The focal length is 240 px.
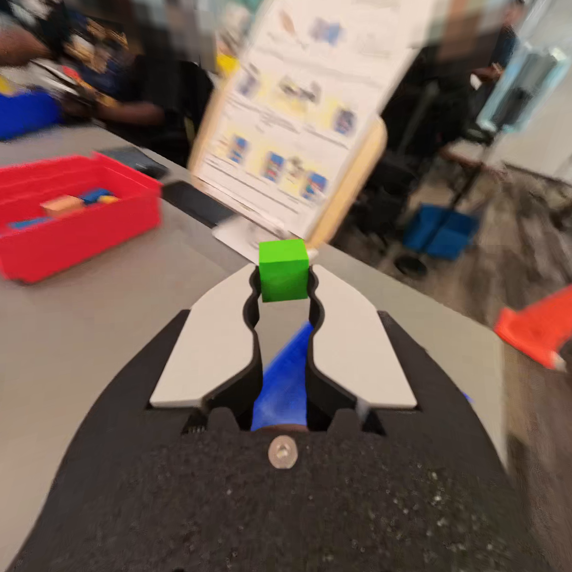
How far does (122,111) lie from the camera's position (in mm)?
1073

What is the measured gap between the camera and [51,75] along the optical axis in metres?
0.985

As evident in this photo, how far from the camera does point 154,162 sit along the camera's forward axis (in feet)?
2.443

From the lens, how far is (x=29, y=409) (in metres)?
0.289

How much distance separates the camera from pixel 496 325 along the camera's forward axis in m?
1.540

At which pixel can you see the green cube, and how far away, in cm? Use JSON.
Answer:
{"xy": [284, 270], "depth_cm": 12.3}

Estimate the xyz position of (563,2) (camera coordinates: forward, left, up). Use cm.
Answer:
(328.3, -379.6, 387.4)

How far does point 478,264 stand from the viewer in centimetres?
203.6

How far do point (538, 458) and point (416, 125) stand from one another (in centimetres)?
161.2

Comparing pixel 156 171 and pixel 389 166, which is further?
pixel 389 166

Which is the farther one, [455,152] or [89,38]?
[455,152]

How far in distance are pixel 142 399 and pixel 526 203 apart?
498.7 centimetres

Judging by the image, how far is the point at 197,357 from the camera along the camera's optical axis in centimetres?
7.4

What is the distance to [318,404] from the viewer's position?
7.5cm

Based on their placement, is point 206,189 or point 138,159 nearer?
point 206,189

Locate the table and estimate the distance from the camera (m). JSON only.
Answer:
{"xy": [77, 334], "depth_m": 0.361}

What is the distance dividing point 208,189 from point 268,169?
0.128 metres

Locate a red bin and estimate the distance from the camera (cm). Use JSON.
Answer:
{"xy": [80, 228], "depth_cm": 42.1}

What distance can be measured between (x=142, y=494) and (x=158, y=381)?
28mm

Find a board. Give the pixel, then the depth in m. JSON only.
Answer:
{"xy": [293, 102], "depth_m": 0.403}

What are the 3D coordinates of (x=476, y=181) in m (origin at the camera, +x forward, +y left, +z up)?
(3.806, -3.026, 1.656)
